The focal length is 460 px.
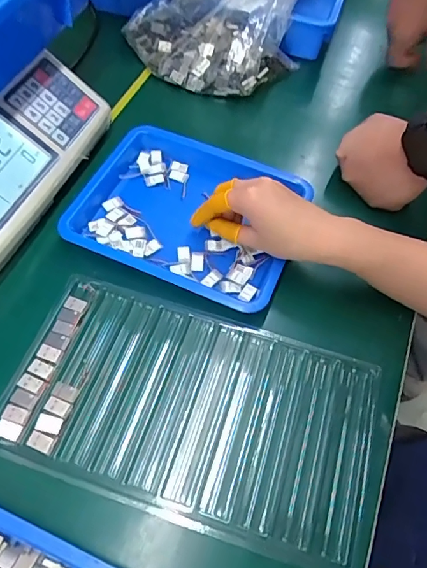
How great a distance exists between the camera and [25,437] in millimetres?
370

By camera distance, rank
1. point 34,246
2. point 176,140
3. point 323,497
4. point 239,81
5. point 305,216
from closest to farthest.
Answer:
point 323,497
point 305,216
point 34,246
point 176,140
point 239,81

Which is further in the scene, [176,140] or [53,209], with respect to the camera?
[176,140]

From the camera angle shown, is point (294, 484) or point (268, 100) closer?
point (294, 484)

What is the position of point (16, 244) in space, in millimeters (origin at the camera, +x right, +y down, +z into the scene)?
(-184, -37, 436)

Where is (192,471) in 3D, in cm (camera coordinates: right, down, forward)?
(-1.6, 14.5, 36.9)

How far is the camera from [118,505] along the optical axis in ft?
1.17

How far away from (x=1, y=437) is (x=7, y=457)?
16mm

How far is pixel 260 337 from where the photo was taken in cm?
41.8

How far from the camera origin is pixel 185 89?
59.1 cm

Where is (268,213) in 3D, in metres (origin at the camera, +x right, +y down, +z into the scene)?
(0.048, -0.062, 0.402)

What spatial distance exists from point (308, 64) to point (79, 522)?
60.3 cm

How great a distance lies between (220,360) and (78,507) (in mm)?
156

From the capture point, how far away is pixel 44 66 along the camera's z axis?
481 millimetres

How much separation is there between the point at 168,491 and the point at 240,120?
1.453ft

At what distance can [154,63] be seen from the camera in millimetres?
600

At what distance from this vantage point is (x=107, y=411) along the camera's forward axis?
39.0 centimetres

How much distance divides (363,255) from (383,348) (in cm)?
8.9

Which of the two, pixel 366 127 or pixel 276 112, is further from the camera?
pixel 276 112

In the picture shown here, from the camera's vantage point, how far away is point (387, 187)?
0.47 meters

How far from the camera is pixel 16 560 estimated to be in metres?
0.33

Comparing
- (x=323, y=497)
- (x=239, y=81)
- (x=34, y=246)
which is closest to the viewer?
(x=323, y=497)

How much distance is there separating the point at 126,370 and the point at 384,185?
12.29 inches
